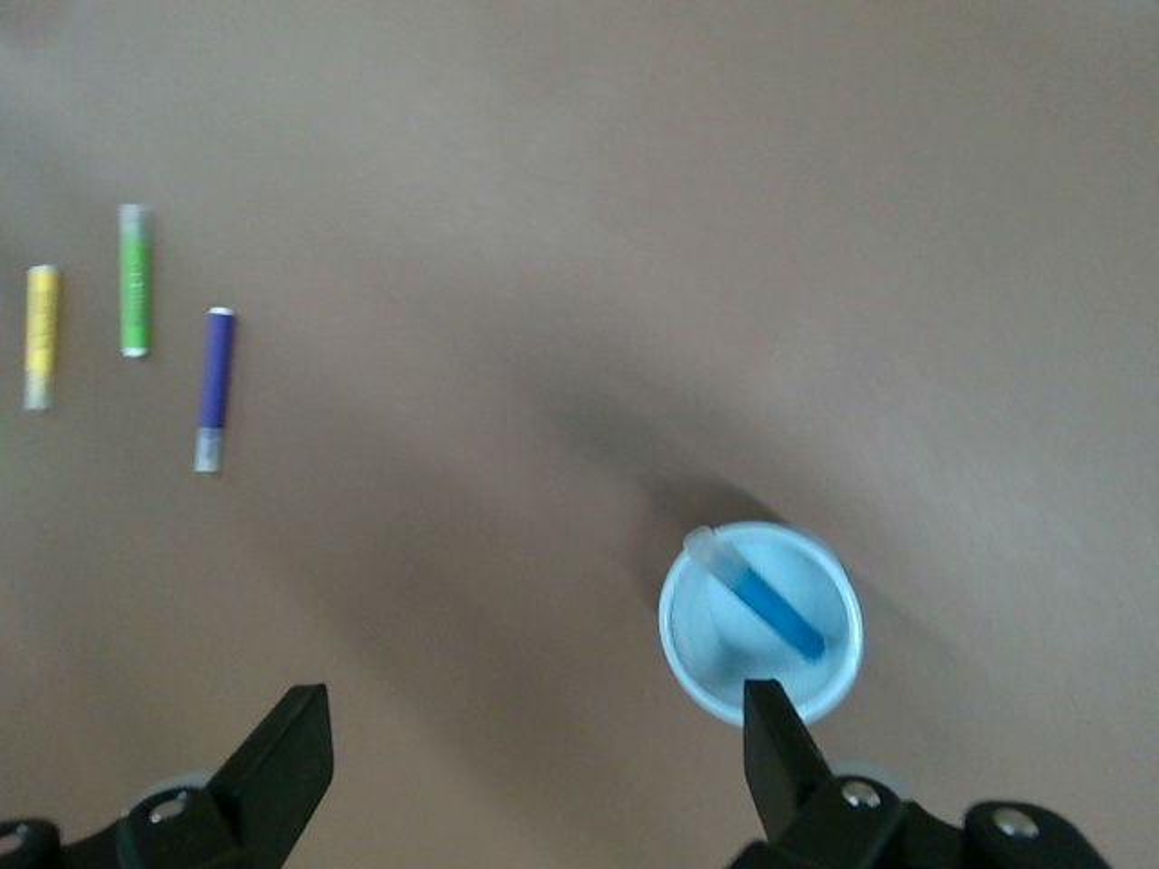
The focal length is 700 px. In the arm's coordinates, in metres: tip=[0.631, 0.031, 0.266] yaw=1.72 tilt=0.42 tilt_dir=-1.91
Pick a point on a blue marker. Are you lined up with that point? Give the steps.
Blue marker: pixel (718, 556)
Spot straight below the gripper: (730, 570)
Gap right in the picture ≈ 0.011 m
Gap up in the picture ≈ 0.017 m
Picture right, in the arm's axes = (cos(yaw), sin(yaw)) = (cos(1.72), sin(1.72)) = (-0.149, 0.989)
Picture up, in the arm's axes = (-sin(yaw), cos(yaw)) = (-0.989, -0.149)
Move = gap right · picture right + gap up · picture up = 0.011 · (-0.149, 0.989) + 0.017 · (-0.989, -0.149) = (-0.018, 0.008) m
New position = tip + move = (0.631, 0.031) + (-0.018, 0.008) = (0.613, 0.039) m
Distance to move = √((-0.018)² + 0.008²) = 0.01970 m
Lined up (within 0.02 m)? 0.01970 < 0.02, so yes
